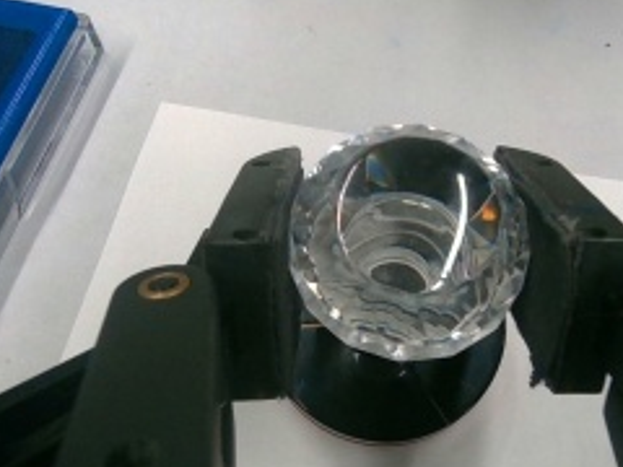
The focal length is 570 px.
- Distance from camera to point 580,297: does it exceed 4.5 centimeters?
- yes
- Point 240,372 is how far from point 616,188 (centimeters)?
- 11.9 centimeters
- Need depth of point 22,356 from the camera. Use centimeters.
- 13.7 centimeters
